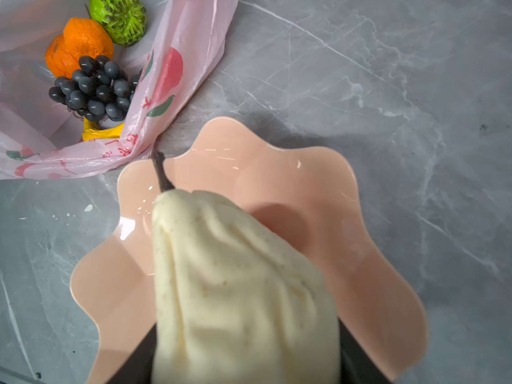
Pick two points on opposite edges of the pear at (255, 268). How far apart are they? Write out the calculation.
Real span ~ 5.5 cm
Endpoints: (154, 268), (317, 268)
Span in the image = 317 - 154 = 163 px
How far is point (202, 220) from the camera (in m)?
0.076
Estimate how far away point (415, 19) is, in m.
0.217
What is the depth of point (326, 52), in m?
0.237
